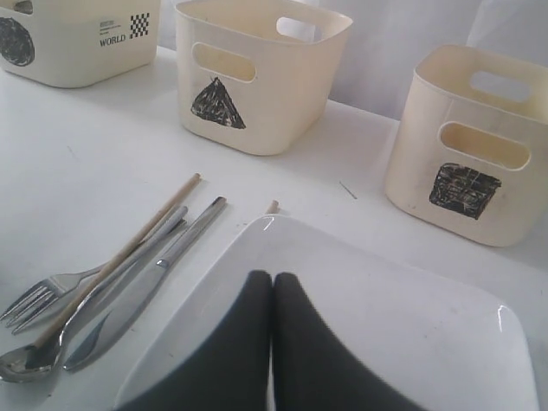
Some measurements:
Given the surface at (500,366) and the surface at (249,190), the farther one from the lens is the surface at (249,190).
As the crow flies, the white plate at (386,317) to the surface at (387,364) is 43 mm.
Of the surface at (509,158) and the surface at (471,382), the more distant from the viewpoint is the surface at (509,158).
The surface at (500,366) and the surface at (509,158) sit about 213 mm from each other.
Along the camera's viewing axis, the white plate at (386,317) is 351 mm out.
